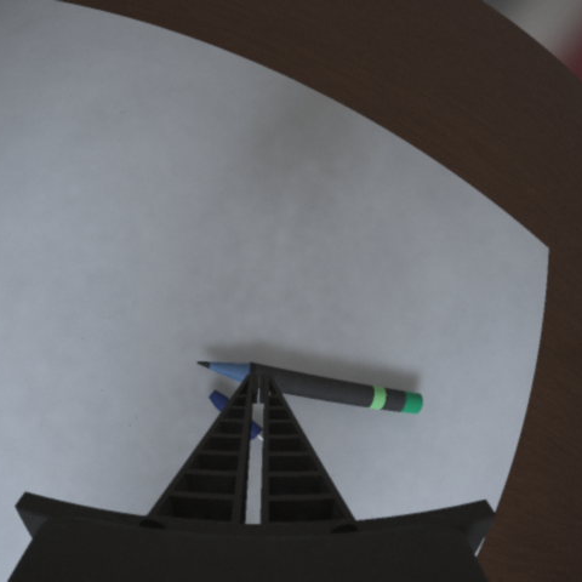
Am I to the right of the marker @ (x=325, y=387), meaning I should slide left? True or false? false
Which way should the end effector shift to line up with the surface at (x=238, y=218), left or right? left
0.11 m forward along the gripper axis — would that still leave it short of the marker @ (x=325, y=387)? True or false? false
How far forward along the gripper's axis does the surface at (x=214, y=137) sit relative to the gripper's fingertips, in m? 0.164
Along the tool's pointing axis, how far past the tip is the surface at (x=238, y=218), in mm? 128
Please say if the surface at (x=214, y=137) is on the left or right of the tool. left
